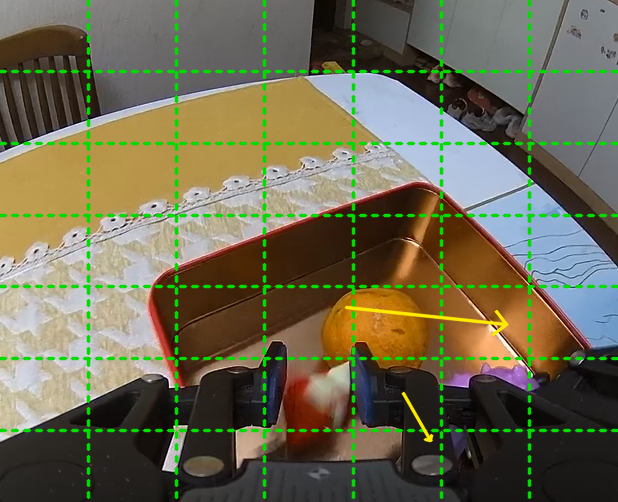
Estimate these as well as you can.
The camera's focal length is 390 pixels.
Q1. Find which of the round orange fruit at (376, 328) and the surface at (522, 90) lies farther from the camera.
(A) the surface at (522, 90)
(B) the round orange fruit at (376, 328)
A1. (A)

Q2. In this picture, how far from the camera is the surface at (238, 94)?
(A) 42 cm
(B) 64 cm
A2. (A)

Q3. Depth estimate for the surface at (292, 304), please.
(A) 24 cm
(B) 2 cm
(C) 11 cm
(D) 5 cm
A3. (A)

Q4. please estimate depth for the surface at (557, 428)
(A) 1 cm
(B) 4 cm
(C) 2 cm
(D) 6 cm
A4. (D)

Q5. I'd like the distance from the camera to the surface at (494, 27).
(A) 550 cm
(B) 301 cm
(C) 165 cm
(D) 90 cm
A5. (C)

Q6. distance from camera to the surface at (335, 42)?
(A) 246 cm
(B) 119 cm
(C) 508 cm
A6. (A)

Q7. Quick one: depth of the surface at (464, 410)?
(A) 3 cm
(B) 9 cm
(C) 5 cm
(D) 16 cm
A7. (B)

